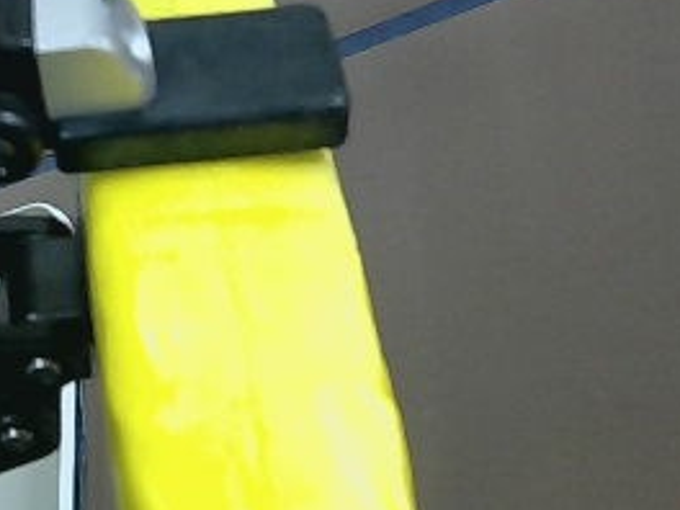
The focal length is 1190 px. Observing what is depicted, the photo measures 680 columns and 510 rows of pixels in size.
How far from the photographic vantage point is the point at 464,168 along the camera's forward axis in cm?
49.2

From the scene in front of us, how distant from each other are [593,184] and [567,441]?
0.095m

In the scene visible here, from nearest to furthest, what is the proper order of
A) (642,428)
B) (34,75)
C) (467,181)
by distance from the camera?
(34,75), (642,428), (467,181)

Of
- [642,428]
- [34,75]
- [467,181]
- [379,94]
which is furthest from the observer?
[379,94]

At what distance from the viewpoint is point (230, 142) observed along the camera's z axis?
0.521 ft

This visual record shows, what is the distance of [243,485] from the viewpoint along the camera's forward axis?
0.459 ft

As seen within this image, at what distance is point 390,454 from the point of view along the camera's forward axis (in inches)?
5.64

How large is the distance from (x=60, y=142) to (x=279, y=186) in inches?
1.18

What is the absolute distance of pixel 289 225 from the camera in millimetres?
157

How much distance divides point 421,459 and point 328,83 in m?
0.341

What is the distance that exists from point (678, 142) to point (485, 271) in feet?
0.284

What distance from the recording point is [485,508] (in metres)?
0.461

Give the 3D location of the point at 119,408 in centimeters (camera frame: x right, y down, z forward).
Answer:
(-2.8, 1.9, 14.8)

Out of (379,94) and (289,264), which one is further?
(379,94)

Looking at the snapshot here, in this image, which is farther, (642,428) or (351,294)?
(642,428)

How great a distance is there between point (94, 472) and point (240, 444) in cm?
47.9

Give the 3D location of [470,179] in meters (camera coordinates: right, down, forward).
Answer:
(0.052, -0.031, 0.490)

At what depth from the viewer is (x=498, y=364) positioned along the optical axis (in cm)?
46.8

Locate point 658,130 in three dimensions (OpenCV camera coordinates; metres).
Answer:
(0.113, -0.045, 0.445)

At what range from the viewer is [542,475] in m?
0.449

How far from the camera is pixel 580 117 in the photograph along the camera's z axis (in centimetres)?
46.4

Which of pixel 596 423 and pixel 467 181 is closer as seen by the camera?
pixel 596 423

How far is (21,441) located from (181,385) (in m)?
0.065
